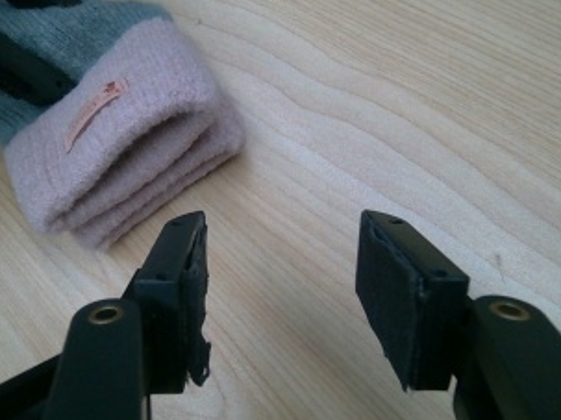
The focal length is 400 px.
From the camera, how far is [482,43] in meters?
0.179

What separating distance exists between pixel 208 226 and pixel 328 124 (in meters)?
0.065

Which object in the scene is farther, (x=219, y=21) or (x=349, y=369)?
(x=219, y=21)

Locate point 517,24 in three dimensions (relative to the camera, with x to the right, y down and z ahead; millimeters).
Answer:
(101, -79, 180)

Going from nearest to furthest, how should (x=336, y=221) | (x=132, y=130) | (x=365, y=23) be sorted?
(x=132, y=130)
(x=336, y=221)
(x=365, y=23)

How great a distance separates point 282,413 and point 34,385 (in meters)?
0.093

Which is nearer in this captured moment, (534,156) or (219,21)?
(534,156)

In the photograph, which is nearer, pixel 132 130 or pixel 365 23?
pixel 132 130

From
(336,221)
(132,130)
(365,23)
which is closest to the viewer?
(132,130)

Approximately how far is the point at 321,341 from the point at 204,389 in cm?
4.4

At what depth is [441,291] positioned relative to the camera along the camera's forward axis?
0.230 ft

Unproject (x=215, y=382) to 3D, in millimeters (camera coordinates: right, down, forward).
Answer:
(-23, 60, 138)

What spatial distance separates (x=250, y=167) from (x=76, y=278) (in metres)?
0.083

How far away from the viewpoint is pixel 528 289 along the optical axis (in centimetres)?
14.4

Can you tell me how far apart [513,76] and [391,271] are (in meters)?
0.135

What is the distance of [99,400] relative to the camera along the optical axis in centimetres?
4.8

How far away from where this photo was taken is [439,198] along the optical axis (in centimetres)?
15.6

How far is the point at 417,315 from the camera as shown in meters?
0.072

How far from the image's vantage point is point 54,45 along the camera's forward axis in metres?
0.159

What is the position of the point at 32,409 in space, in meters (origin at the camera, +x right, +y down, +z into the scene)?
(-0.038, 0.031, 0.058)

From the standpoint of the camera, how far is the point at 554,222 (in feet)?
0.495

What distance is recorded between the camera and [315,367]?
5.45 inches

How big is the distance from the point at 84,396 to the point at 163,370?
0.076ft
